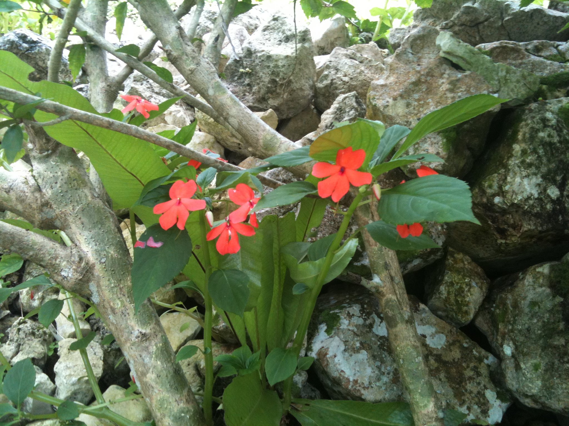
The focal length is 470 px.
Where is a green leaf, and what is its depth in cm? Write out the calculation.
Pixel: (449, 117)
Edge pixels: (391, 158), (507, 99)
Size in pixels = sqrt((507 - 391)^2 + (158 - 99)^2) = 130 px
True size: about 10.2 cm
Depth = focal length * true size / size in pixels = 470 * 10.2 / 130 = 36.9 cm
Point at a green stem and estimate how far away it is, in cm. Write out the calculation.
Pixel: (317, 289)
Edge pixels: (285, 410), (362, 187)
Size in pixels = sqrt((362 - 285)^2 + (410 - 187)^2) = 236 px
True size: about 22.6 cm
Depth = focal length * true size / size in pixels = 470 * 22.6 / 236 = 45.0 cm
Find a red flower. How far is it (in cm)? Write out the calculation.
Pixel: (341, 174)
Edge pixels: (318, 190), (364, 157)
Size in pixels = sqrt((364 - 318)^2 + (190 - 157)^2) = 57 px
True size: about 4.3 cm
Depth = focal length * true size / size in pixels = 470 * 4.3 / 57 = 35.5 cm
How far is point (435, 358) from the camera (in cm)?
58.9
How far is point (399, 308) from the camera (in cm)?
49.4
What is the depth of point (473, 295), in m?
0.63
